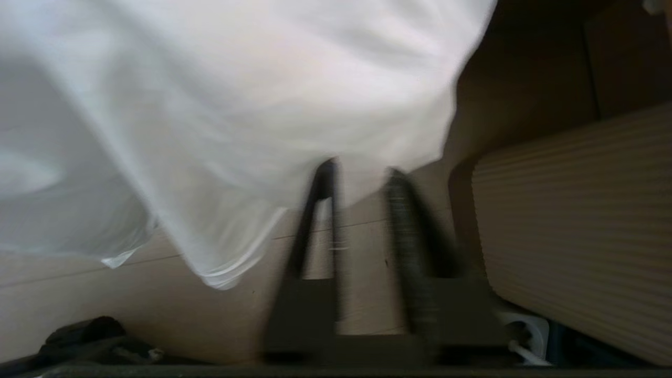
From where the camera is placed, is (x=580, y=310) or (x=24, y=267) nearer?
(x=580, y=310)

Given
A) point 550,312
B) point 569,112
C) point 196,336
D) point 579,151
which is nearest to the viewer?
point 579,151

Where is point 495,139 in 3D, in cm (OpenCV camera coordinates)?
(30.9, -10.0, 67.1)

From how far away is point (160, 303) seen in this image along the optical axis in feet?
1.933

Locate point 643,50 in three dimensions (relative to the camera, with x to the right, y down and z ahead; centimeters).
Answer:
(55.0, -25.3, 61.2)

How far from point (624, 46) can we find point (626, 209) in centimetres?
50.9

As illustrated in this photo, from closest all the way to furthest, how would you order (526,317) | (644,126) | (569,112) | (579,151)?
(644,126) < (579,151) < (526,317) < (569,112)

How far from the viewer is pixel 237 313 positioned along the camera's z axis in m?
0.602

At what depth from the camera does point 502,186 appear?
48.6 centimetres

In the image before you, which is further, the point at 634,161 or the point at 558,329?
the point at 558,329

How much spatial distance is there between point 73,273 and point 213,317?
24.2cm

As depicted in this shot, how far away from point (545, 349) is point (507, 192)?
0.821 ft

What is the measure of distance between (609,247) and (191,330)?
615mm

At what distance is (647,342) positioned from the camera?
0.323 metres

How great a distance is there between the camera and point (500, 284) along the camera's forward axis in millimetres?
525

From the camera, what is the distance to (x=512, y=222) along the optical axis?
472 mm

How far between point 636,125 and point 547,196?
121 mm

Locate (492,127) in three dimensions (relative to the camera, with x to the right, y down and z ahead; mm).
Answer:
(305, -124, 672)

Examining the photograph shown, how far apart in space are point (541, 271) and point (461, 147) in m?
0.296

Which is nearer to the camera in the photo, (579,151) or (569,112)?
(579,151)

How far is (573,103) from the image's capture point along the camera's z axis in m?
0.700

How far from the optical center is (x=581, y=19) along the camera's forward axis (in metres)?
0.690

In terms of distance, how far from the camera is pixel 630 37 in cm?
63.1
